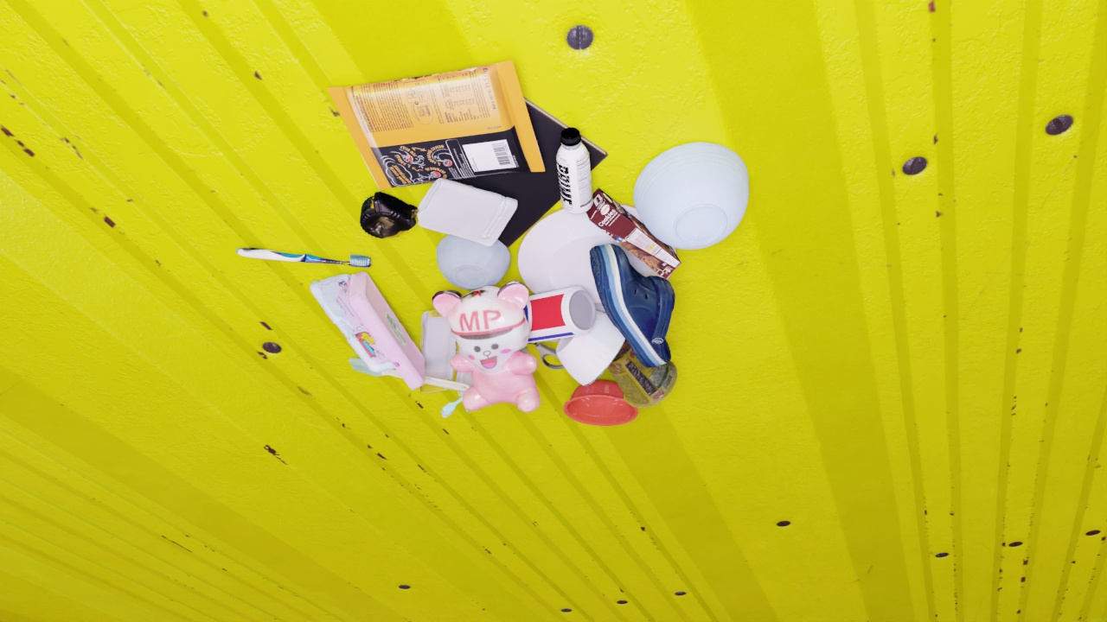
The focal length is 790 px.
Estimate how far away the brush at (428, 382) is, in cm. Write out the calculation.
Edges: (349, 363), (465, 390)
Physical span parallel to the image plane ≈ 19.5 cm
Apparent span = √((465 - 349)² + (390 - 363)²) = 119 px
Distance from the camera = focal length · physical span / apparent span = 790 · 19.5 / 119 = 129.5 cm
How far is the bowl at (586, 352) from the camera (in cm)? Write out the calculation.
Edges: (565, 370), (618, 330)
Physical span parallel to the image plane ≈ 10.1 cm
Apparent span = √((618 - 565)² + (370 - 330)²) = 66 px
Distance from the camera = focal length · physical span / apparent span = 790 · 10.1 / 66 = 120.9 cm
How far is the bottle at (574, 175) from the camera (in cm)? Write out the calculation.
Edges: (570, 127), (578, 214)
Physical span parallel to the image plane ≈ 10.8 cm
Apparent span = √((578 - 570)² + (214 - 127)²) = 87 px
Distance from the camera = focal length · physical span / apparent span = 790 · 10.8 / 87 = 98.1 cm
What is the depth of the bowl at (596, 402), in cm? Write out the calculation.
Edges: (563, 409), (638, 409)
Physical span parallel to the image plane ≈ 13.0 cm
Apparent span = 638 - 563 = 75 px
Distance from the camera = focal length · physical span / apparent span = 790 · 13.0 / 75 = 136.9 cm
